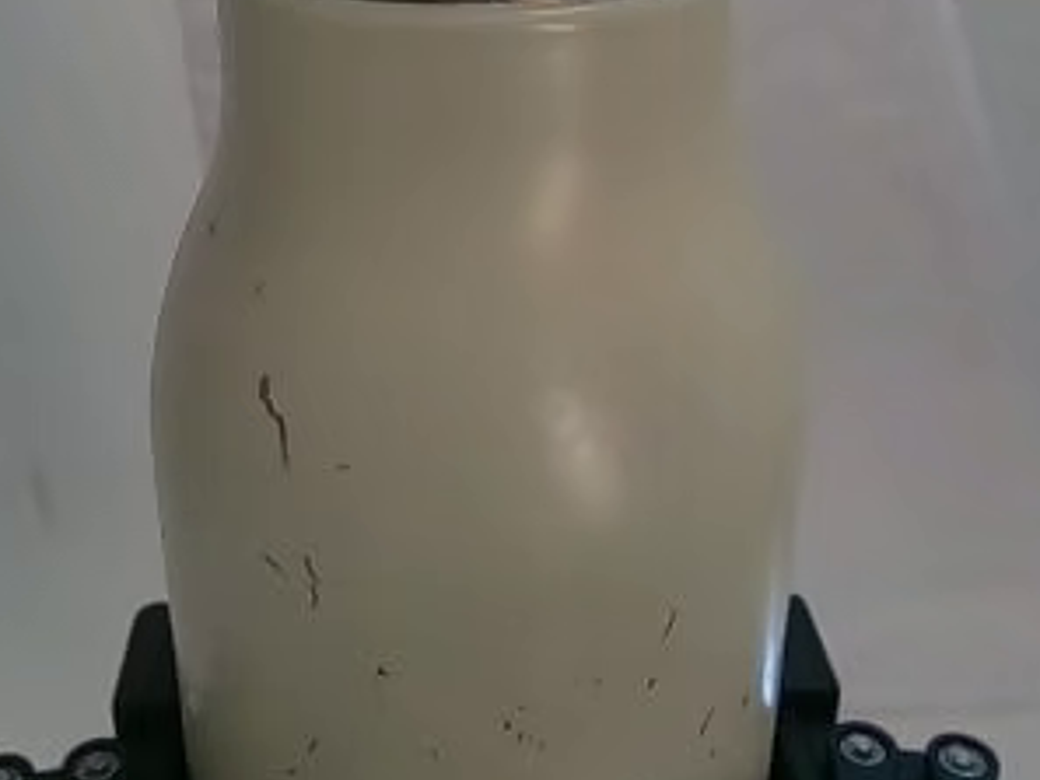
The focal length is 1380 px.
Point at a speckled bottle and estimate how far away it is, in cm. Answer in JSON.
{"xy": [481, 400], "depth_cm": 12.0}
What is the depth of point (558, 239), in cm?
11.9
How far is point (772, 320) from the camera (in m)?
0.14
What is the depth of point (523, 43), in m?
0.11
